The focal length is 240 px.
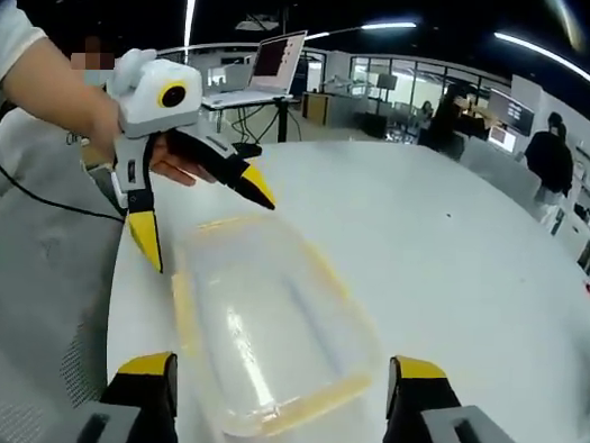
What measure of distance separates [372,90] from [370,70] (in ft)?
3.507

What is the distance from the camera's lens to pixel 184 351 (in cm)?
17.0

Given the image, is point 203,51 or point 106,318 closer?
point 106,318

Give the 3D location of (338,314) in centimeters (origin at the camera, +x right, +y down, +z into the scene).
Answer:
(4.5, 9.2, 22.1)

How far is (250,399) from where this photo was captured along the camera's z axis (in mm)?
143

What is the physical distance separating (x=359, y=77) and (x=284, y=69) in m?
5.842

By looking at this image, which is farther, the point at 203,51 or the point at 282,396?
the point at 203,51

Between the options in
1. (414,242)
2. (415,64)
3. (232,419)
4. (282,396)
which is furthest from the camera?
(415,64)

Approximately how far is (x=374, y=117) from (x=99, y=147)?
5.072m

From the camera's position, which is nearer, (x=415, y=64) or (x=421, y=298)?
(x=421, y=298)

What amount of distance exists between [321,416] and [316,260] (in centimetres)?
18.0

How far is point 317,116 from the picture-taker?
4693mm

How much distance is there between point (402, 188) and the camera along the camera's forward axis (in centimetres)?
50.3

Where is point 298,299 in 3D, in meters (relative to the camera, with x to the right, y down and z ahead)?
(0.004, 0.080, 0.233)

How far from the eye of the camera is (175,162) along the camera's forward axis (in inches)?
9.61

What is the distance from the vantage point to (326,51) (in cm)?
517.0

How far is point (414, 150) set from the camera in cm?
86.5

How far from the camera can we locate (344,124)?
473.4cm

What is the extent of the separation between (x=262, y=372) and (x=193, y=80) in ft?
0.842

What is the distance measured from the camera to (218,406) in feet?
0.440

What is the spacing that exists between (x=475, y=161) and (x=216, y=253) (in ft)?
3.909

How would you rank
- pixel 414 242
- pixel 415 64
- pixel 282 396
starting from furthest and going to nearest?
pixel 415 64 > pixel 414 242 > pixel 282 396

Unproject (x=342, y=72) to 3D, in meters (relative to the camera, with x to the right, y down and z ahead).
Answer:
(1.317, -4.029, 5.394)
